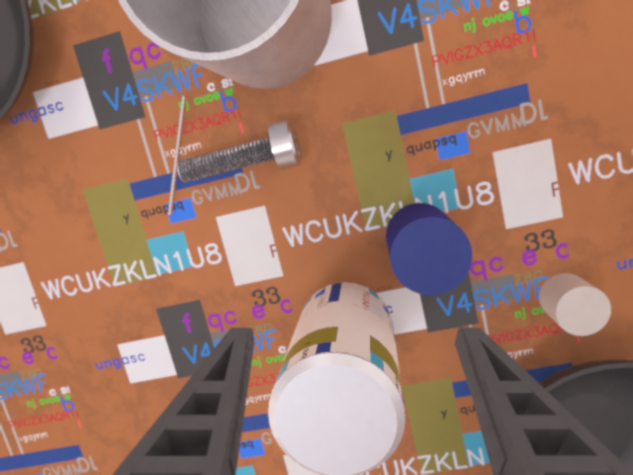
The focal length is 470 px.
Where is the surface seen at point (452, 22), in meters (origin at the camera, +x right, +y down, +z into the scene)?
(0.085, -0.135, 0.296)

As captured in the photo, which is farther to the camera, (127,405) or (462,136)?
(127,405)

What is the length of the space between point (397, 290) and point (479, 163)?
102mm

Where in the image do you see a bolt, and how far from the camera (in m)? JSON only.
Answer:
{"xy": [246, 154], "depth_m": 0.304}

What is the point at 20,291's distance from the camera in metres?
0.365

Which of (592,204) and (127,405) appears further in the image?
(127,405)

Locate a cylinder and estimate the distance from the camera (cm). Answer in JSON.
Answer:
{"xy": [427, 249], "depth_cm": 26.3}

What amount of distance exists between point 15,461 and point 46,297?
15.3cm

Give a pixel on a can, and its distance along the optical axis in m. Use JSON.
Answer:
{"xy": [339, 385], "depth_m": 0.220}

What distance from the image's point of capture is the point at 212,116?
323 millimetres

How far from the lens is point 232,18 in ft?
1.002

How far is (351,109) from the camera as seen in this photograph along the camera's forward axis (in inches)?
12.32

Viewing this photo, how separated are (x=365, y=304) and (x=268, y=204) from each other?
0.098 m

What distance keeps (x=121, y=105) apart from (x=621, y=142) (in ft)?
1.088

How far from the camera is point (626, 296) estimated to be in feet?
1.045

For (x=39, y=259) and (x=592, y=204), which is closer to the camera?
(x=592, y=204)

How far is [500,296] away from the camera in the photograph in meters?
0.327

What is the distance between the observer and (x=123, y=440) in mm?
383

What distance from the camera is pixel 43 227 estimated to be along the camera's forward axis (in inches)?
13.88

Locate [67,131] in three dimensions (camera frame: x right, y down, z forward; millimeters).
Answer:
(-177, -75, 336)
